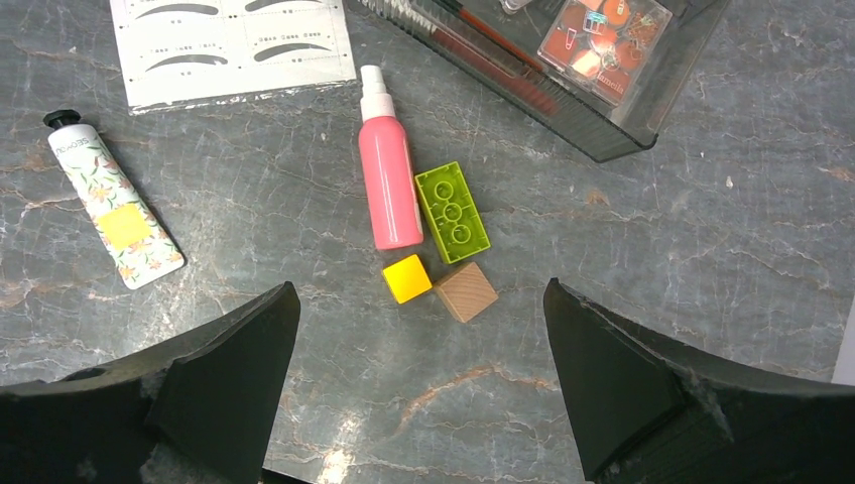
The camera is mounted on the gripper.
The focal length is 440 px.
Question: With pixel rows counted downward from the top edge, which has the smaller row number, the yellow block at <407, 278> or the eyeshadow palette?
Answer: the eyeshadow palette

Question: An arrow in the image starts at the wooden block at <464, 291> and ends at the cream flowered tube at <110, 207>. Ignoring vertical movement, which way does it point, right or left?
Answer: left

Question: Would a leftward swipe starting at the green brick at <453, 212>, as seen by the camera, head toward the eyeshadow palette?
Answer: no

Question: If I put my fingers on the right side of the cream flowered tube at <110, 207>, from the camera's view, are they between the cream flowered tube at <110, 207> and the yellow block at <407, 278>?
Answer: yes

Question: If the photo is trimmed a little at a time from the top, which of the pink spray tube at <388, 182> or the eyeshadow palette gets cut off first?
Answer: the eyeshadow palette

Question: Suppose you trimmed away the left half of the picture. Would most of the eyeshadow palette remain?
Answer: yes

